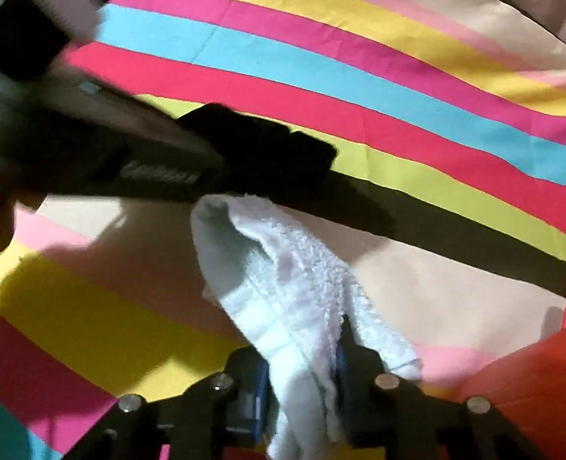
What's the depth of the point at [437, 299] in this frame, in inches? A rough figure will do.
6 in

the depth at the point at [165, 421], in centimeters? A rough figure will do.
7 cm

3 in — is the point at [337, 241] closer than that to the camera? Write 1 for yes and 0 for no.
0

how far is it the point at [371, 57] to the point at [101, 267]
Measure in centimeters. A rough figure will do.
32 cm

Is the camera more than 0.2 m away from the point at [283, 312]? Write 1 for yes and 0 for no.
0

